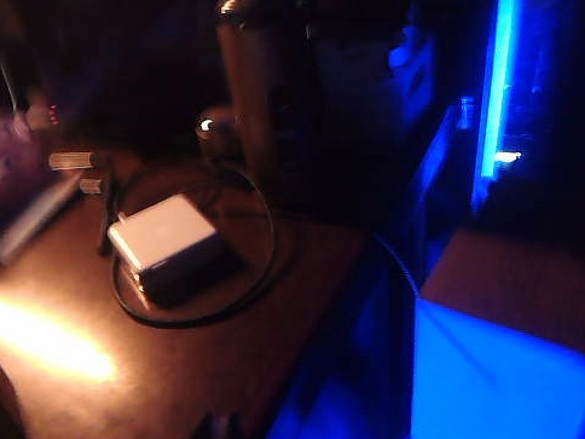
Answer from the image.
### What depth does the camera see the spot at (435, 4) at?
64.4 centimeters

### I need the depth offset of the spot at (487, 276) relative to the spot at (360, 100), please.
-16.9 centimeters

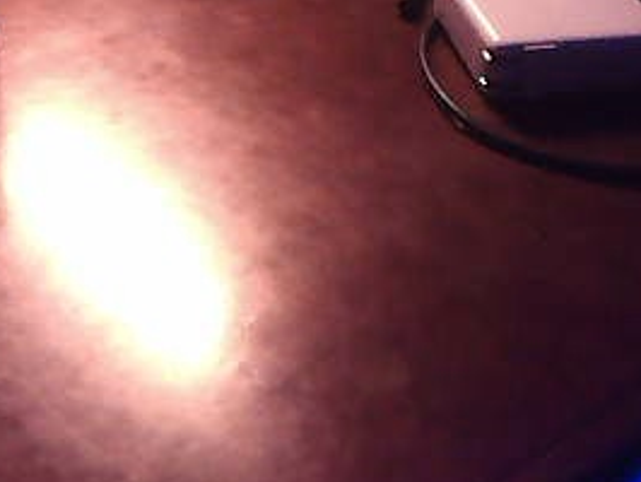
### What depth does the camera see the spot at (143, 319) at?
34.2 centimeters

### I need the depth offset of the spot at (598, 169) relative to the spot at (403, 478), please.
12.0 centimeters

